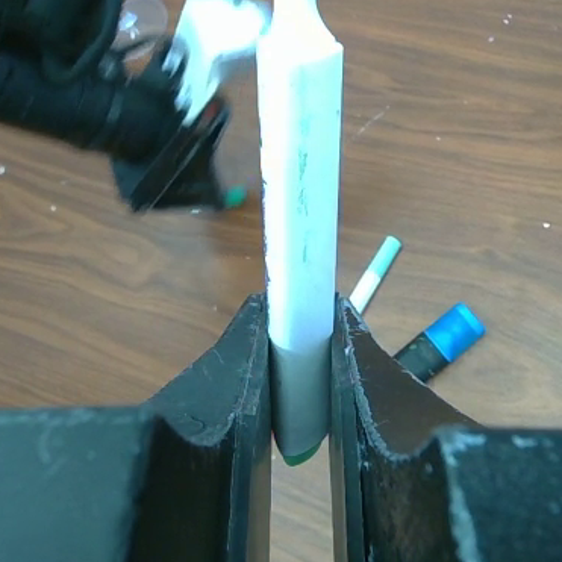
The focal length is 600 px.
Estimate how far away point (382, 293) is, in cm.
43.4
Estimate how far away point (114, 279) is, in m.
0.506
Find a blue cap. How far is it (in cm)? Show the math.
Pixel: (458, 327)
Edges: (437, 347), (475, 315)
Span in the image = sqrt((475 - 437)^2 + (347 - 315)^2) = 50 px
Actual span ≈ 3.3 cm
Distance from the camera = focal length * actual span / span in the image = 600 * 3.3 / 50 = 39.6 cm
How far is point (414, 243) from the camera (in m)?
0.440
